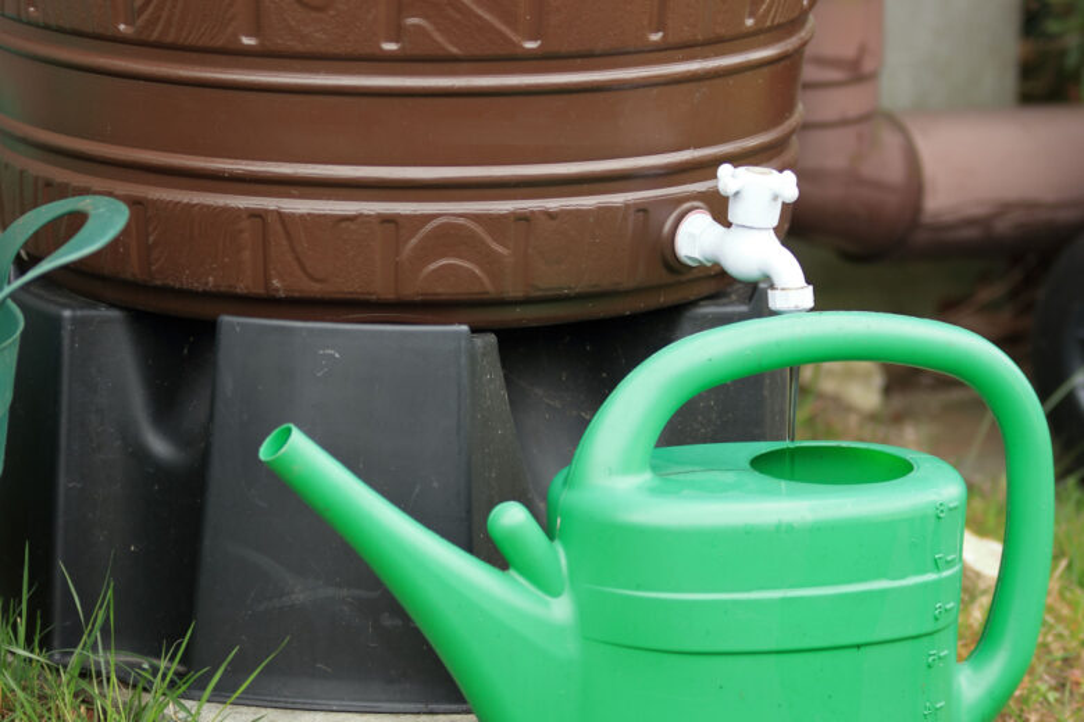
1. Judging by the image, how wide do you think the tap handle seen at [756, 193] is? Answer in a sentence.
My estimate is 0.05 m.
2. Need to know how long the watering can fill opening seen at [831, 464] is before moving on. Tell me briefly.
Best guess, 0.10 m.
